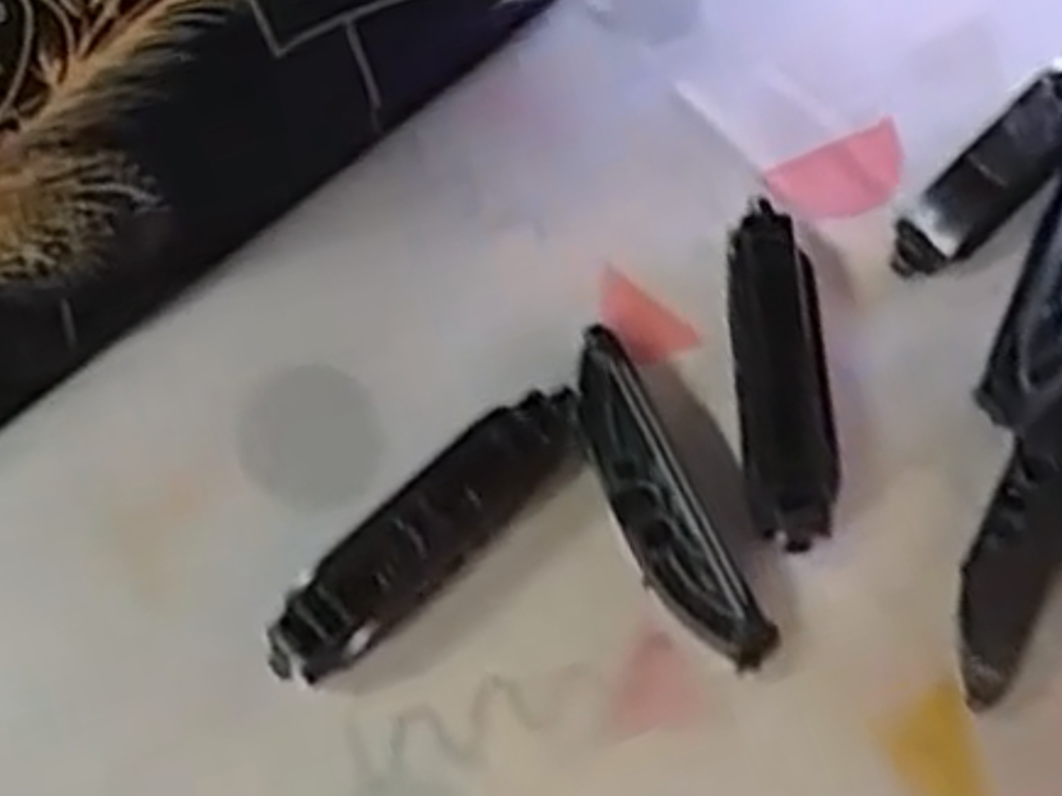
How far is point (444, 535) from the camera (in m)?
0.332
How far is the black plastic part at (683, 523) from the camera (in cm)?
34.7
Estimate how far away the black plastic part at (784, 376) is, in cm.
36.0
